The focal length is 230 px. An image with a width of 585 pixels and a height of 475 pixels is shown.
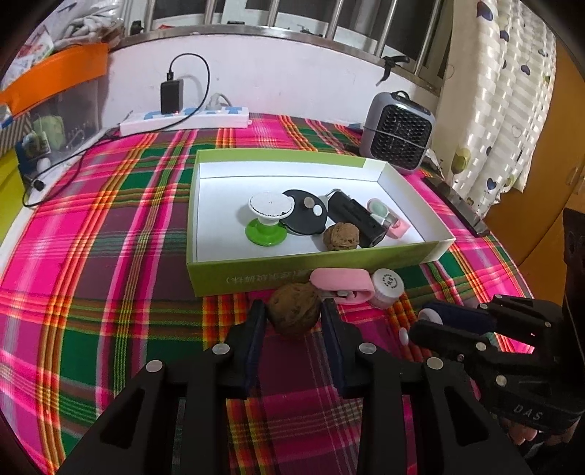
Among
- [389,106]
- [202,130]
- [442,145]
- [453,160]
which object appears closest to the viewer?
[389,106]

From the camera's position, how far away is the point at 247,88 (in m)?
0.40

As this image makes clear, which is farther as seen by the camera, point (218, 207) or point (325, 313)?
point (218, 207)

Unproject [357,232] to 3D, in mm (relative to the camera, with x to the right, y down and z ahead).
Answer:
(52, -13, 174)

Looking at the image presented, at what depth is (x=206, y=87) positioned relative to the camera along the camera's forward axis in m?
0.38

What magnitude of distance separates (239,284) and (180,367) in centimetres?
7.2

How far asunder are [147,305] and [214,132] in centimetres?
31.1

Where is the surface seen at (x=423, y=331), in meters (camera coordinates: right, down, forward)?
(0.081, 0.051, 0.115)

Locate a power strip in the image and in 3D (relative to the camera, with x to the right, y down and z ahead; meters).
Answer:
[221,120], at (-0.128, -0.228, 0.340)

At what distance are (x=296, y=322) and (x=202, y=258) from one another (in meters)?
0.09

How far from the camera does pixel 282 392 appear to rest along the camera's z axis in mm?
108

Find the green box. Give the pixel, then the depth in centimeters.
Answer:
(256,278), 13.5 centimeters

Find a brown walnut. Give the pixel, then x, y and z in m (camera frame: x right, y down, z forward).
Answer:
(293, 318), at (0.000, 0.035, 0.110)

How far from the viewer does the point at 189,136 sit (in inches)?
12.25

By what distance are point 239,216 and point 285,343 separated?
116 mm

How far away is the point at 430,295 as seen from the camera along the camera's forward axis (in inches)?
6.97

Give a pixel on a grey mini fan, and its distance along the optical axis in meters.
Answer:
[399, 132], 0.298 meters

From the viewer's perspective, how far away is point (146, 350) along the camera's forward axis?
0.10m

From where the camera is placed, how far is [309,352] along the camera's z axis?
0.420 ft

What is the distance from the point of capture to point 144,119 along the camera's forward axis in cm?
29.6

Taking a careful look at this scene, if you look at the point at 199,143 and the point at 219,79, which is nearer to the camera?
the point at 199,143
